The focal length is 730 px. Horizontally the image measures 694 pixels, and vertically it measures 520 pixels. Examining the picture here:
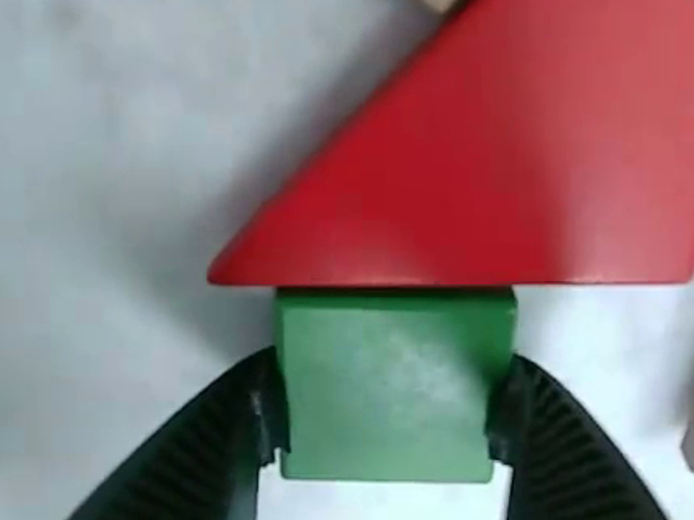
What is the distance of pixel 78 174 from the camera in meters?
0.109

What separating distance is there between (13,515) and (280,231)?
88mm

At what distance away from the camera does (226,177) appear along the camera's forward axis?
107 millimetres

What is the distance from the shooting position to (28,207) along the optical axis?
0.368 ft

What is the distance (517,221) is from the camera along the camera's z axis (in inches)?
3.79

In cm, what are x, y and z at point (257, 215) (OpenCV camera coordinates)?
(-1.2, -0.6, 10.1)

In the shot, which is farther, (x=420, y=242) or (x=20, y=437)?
(x=20, y=437)

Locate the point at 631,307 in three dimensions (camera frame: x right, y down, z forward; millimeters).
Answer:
(44, 7, 111)

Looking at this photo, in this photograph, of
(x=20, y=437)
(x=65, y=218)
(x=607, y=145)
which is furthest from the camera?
(x=20, y=437)

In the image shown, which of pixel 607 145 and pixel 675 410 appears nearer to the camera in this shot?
pixel 607 145

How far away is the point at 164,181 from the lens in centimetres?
10.8

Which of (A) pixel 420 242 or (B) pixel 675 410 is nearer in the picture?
(A) pixel 420 242

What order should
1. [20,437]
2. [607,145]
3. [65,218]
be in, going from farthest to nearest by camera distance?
[20,437] → [65,218] → [607,145]

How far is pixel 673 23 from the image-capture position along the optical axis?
83 millimetres

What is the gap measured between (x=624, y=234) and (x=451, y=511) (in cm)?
6.5

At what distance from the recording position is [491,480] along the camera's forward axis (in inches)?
4.69

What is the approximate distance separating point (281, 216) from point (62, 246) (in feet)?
0.126

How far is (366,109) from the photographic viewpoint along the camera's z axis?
92 mm

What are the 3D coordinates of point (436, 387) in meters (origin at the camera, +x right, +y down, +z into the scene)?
(0.014, 0.020, 0.112)

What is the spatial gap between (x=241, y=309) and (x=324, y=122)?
0.034m

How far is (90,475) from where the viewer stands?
13.7cm

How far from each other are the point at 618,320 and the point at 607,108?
38 millimetres
